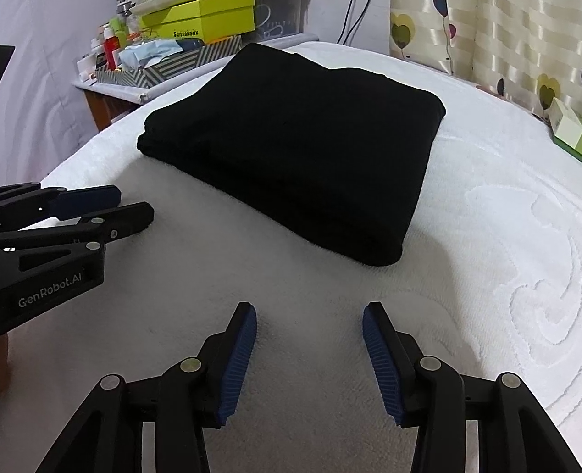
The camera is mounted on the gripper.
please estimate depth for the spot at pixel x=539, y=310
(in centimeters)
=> Approx. 11.2 centimeters
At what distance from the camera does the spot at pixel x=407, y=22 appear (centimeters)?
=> Approx. 36.7 centimeters
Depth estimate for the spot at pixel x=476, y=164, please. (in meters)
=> Approx. 0.197 meters
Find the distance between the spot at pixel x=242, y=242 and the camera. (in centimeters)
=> Approx. 15.3 centimeters
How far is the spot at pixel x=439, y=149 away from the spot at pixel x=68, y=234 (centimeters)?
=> Approx. 26.3 centimeters
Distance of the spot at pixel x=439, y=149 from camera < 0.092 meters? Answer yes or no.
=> No
